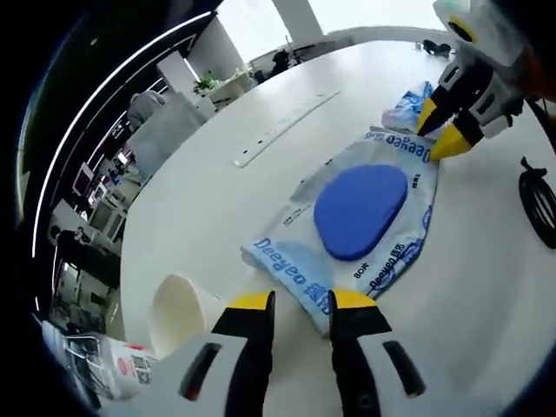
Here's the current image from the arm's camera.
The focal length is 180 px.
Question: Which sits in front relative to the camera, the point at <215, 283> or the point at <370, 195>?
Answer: the point at <370, 195>

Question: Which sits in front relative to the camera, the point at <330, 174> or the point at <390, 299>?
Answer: the point at <390, 299>

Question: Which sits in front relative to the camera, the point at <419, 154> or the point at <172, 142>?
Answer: the point at <419, 154>

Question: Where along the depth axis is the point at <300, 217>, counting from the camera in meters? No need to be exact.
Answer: 0.18 meters

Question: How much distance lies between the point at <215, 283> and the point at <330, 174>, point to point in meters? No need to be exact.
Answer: 0.18 meters

